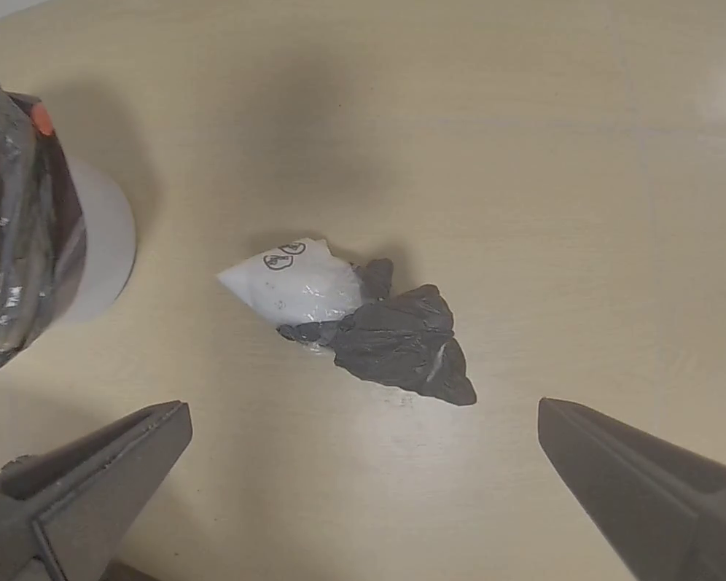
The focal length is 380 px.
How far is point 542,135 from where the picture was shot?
369 mm

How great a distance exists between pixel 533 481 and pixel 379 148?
394mm

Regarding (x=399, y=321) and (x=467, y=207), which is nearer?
(x=399, y=321)

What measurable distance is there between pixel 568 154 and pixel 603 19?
0.722 ft

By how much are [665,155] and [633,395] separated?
11.32 inches

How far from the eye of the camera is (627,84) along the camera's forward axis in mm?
366

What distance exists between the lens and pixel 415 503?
381mm

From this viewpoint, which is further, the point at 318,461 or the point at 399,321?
the point at 318,461

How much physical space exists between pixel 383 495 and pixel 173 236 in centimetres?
34.9

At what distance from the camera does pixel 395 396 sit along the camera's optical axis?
0.38 metres

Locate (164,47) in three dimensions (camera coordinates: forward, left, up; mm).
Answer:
(369, 249, 290)

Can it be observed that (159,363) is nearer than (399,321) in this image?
No

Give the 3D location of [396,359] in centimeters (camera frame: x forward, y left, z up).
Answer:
(26.9, -2.4, -4.9)

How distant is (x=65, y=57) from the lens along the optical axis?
14.57 inches

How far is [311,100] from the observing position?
14.56 inches

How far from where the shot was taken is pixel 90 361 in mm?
381

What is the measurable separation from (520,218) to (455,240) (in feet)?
0.24

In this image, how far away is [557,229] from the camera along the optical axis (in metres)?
0.37

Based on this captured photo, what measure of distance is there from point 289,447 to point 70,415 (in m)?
0.27

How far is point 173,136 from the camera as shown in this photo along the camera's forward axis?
1.224 ft

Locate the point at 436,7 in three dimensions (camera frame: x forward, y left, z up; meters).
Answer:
(0.365, -0.091, 0.331)
